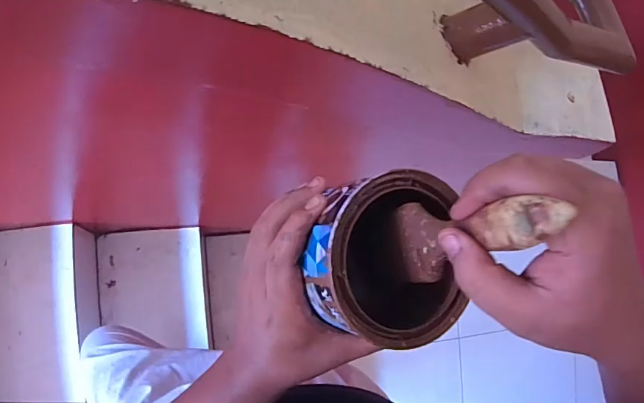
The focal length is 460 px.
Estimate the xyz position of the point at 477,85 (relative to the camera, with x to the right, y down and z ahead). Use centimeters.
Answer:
(18.7, -14.3, 51.6)

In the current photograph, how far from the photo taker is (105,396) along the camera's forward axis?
1.828ft

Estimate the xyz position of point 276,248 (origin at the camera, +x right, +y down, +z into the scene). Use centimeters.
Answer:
(-2.7, 2.8, 26.6)

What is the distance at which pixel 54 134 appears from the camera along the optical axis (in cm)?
91.0

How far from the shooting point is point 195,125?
1130mm

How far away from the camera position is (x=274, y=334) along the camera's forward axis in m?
0.29

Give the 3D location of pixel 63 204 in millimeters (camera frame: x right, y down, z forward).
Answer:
(-614, -7, 955)

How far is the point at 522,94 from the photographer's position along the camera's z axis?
59.4 cm

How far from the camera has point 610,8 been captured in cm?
48.0

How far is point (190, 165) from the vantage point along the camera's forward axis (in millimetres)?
1173

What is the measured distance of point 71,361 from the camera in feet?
2.97

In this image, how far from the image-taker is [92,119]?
37.55 inches
